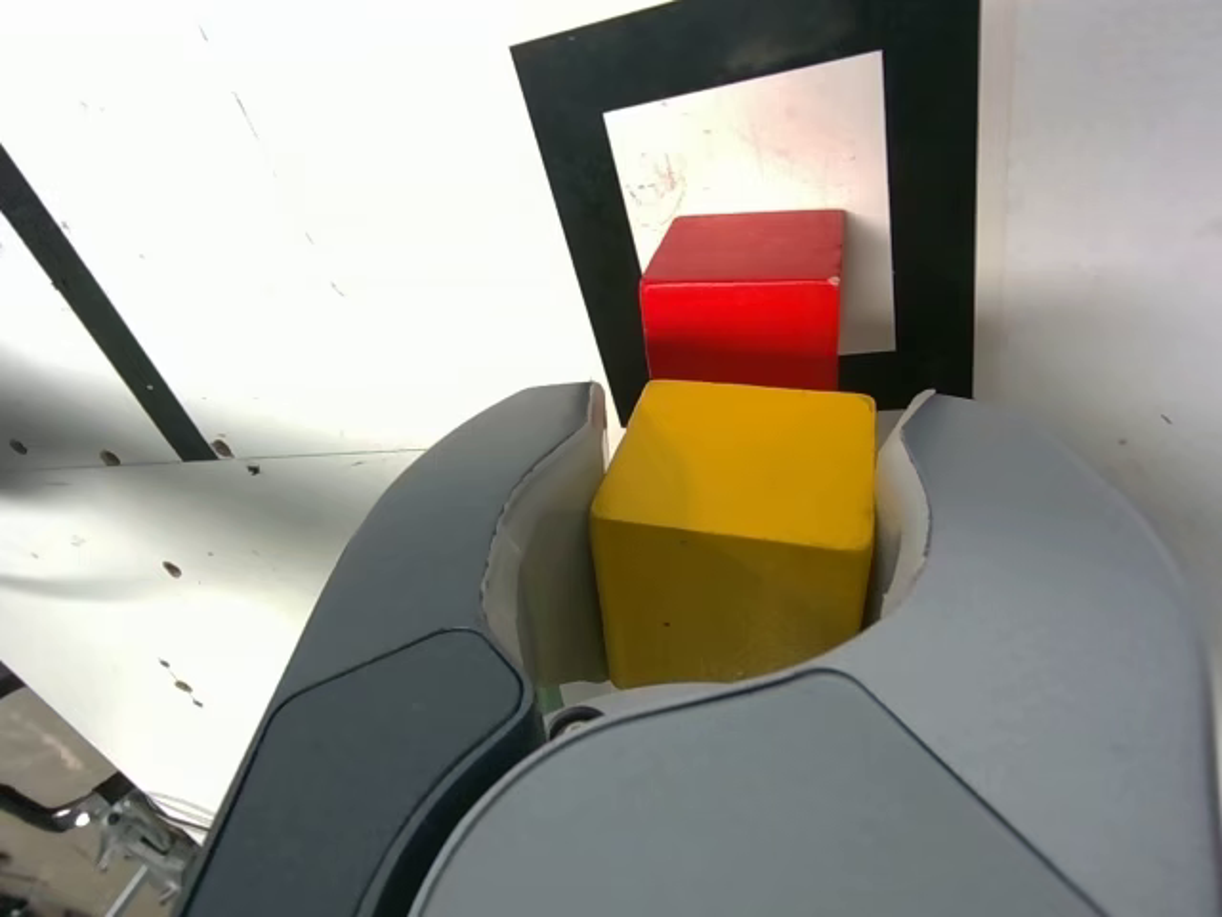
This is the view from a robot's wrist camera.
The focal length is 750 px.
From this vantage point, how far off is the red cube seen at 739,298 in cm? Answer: 14.9
